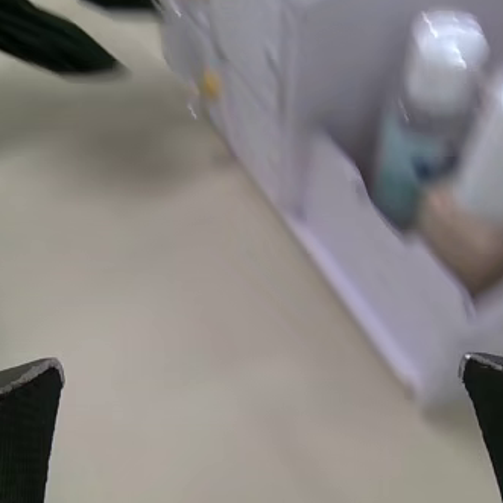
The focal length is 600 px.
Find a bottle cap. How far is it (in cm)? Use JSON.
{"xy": [447, 56], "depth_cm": 19.3}
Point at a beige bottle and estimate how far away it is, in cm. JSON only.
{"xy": [485, 221], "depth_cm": 20.1}
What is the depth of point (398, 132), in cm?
22.0
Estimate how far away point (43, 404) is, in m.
0.093
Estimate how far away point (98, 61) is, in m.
0.277
